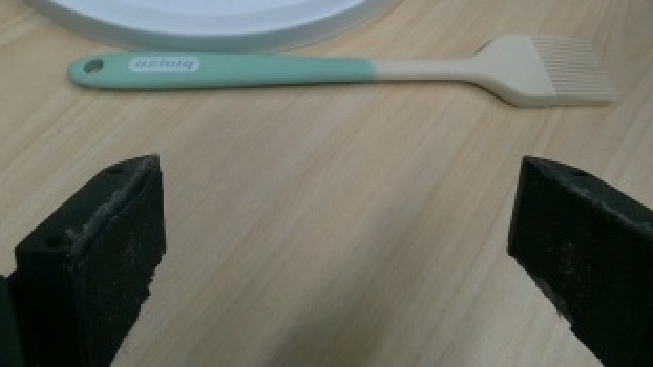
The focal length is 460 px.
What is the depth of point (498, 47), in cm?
17.9
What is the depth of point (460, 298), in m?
0.14
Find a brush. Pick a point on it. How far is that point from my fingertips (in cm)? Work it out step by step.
Where the fingertips would meet: pixel (337, 183), depth ≈ 11.4 cm
Brush: pixel (347, 68), depth ≈ 16.9 cm
Forward = object depth - fingertip depth = 16.9 - 11.4 = 5.5 cm
Right of the fingertips ≈ 0.9 cm
Down from the fingertips ≈ -3.9 cm
Total distance = √(forward² + right² + down²) = √(5.5² + 0.9² + (-3.9)²) = 6.8 cm
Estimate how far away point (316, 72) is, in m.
0.17
